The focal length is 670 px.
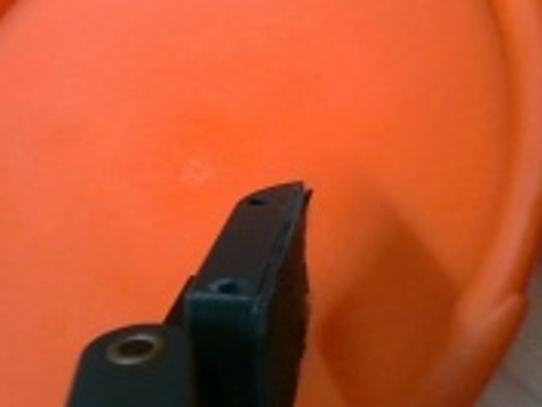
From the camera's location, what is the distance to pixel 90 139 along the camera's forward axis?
6.12 inches

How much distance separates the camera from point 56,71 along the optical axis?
16.3cm

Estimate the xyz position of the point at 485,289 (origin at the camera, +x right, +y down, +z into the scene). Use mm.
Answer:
(29, 12, 88)

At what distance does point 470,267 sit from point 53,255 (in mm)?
89

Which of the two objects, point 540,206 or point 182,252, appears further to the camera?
point 182,252

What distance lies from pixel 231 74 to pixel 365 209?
0.04 metres

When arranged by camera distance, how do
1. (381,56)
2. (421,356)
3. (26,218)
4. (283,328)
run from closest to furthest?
(283,328)
(421,356)
(381,56)
(26,218)

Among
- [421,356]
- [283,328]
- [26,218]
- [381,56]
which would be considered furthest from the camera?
[26,218]

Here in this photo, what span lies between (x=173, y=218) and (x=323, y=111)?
3.8 cm

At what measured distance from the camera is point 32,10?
16.8cm

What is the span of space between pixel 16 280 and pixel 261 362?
0.09 metres

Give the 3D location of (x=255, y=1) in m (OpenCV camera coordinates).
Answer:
(-0.003, -0.043, 0.143)

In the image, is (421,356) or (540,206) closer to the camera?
(540,206)

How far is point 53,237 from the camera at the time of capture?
151mm

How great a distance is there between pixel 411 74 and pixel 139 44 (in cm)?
6.7

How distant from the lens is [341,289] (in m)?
0.12

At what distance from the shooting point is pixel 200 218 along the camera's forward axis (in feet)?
0.46

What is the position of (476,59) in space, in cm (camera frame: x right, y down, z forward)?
(3.6, -2.5, 11.2)

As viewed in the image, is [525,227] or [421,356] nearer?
[525,227]

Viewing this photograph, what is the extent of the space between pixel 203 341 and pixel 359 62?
75 millimetres

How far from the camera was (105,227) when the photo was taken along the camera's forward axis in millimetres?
147

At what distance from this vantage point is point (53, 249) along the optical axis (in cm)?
15.0

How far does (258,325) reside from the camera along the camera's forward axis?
6.9cm
